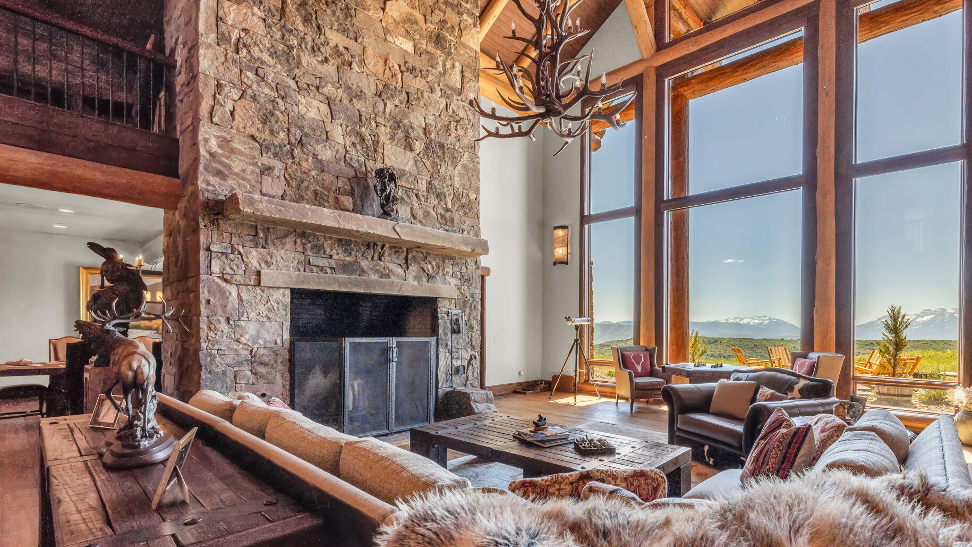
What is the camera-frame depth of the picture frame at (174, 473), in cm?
116.2
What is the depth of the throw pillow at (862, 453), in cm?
142.7
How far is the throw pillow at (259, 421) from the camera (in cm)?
191.9
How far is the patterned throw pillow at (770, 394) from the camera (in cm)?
325.4
